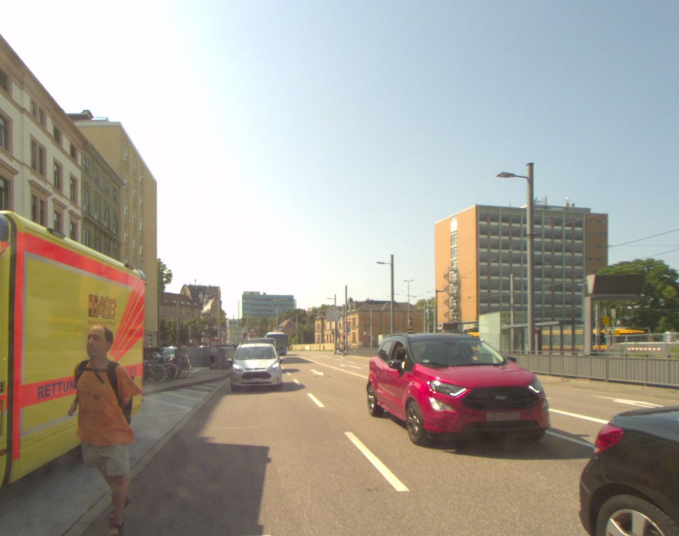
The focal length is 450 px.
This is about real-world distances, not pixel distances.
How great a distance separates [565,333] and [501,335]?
9294mm

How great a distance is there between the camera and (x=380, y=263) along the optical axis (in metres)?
40.6

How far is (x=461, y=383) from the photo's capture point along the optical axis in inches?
245

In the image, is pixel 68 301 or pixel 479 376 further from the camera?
pixel 479 376

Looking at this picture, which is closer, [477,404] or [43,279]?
[43,279]

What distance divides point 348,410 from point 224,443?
13.4 ft

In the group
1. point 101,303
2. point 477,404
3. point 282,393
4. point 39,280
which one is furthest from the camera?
point 282,393

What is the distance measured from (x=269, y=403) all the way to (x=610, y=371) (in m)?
11.0

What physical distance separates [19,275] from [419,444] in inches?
201

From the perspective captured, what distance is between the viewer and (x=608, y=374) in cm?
1560

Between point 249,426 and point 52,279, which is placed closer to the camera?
point 52,279

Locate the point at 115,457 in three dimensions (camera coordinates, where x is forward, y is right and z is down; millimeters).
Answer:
(2974, -1689, 1415)

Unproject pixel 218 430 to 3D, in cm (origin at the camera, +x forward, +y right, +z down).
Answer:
(791, -229, 306)

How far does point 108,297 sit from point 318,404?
7.02 m

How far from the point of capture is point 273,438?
23.6ft

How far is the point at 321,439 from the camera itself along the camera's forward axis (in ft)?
23.7

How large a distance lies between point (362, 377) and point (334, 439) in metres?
12.8

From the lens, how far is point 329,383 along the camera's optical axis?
16.9 m

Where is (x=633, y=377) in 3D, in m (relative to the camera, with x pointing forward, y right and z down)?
(14.77, 8.56, 3.38)

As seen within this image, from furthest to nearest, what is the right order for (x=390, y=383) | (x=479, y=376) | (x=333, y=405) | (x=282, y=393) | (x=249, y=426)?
(x=282, y=393) > (x=333, y=405) > (x=249, y=426) > (x=390, y=383) > (x=479, y=376)

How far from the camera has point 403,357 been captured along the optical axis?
809 centimetres

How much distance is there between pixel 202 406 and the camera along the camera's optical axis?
11009mm

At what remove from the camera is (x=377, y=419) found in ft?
28.3
